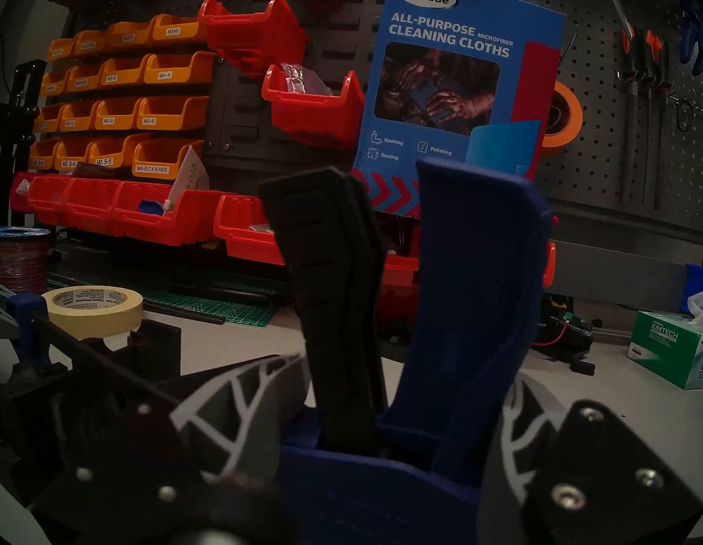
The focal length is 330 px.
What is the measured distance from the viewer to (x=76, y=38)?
1.577ft

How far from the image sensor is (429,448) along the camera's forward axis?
0.309 feet

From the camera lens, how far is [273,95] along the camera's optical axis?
362 mm

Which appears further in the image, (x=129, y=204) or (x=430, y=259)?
(x=129, y=204)

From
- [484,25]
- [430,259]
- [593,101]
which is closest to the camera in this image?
[430,259]

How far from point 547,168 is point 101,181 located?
2.251ft

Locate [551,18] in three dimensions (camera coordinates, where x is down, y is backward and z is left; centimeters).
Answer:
(-24.8, -25.9, -19.5)

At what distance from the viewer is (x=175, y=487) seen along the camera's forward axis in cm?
4.9

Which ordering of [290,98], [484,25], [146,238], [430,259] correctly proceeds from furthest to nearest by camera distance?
1. [146,238]
2. [290,98]
3. [484,25]
4. [430,259]

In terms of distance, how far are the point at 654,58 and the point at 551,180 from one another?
11.22 inches

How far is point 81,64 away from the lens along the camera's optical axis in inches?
20.21

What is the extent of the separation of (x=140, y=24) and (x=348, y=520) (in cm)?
74.5

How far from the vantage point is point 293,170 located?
54.0 cm

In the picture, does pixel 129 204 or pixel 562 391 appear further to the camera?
pixel 129 204

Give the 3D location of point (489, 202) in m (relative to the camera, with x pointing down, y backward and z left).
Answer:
(-0.016, -0.070, -0.031)

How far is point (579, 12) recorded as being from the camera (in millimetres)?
420

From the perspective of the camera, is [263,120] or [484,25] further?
[263,120]

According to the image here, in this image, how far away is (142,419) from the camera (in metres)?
0.066

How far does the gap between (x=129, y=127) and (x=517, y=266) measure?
625 millimetres

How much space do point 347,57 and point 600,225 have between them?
1.642ft

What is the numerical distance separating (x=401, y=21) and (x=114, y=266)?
613 millimetres

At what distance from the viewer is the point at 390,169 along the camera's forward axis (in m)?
0.313

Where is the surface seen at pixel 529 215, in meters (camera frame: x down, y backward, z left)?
(-0.012, -0.067, -0.039)
